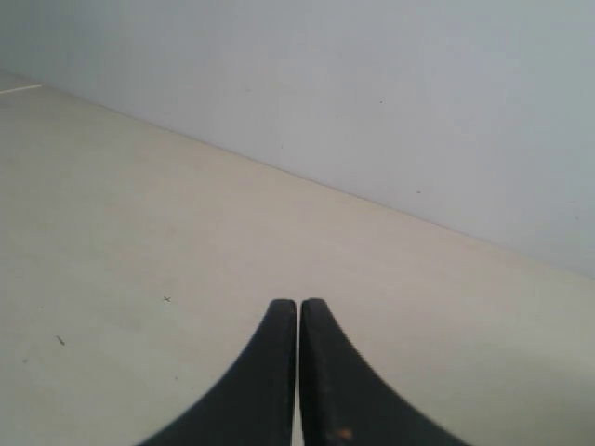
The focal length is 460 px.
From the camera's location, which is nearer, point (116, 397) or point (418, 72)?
point (116, 397)

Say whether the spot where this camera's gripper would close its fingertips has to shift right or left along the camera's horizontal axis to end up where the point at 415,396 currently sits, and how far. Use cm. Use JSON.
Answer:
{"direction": "right", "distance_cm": 11.1}

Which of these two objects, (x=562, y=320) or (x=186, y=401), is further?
(x=562, y=320)

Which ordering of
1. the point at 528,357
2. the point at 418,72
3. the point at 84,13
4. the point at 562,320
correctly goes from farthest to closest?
the point at 84,13, the point at 418,72, the point at 562,320, the point at 528,357

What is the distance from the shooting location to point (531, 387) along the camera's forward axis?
18.44 inches

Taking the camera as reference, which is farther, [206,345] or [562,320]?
[562,320]

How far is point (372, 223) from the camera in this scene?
2.331 feet

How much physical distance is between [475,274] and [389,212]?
17.4cm

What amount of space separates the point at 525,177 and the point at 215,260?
44.3cm

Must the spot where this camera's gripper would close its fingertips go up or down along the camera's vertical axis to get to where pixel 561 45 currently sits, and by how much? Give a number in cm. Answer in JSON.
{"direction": "up", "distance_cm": 23.0}

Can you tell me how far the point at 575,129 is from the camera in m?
0.595

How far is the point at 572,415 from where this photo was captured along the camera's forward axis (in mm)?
445

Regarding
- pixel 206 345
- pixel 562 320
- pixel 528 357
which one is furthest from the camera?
pixel 562 320

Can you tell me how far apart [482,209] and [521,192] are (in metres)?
0.058

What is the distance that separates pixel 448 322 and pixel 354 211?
25.3 centimetres

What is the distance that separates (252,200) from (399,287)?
26.5 cm

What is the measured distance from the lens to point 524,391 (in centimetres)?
46.2

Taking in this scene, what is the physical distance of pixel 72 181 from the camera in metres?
0.680

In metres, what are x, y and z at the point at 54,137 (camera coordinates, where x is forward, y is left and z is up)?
(0.797, 0.416, 0.116)

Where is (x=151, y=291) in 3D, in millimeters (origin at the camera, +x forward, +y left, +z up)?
(502, 158, -94)

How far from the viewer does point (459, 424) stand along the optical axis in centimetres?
41.7

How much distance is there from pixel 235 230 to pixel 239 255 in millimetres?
58

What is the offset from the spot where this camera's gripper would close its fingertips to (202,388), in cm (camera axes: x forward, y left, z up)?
(28.5, 8.4, -12.8)

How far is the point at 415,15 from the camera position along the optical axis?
62.6cm

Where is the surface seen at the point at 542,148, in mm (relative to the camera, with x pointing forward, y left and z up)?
(622, -331, 77)

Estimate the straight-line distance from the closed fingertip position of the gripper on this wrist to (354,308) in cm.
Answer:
42.3

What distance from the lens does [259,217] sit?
2.208 ft
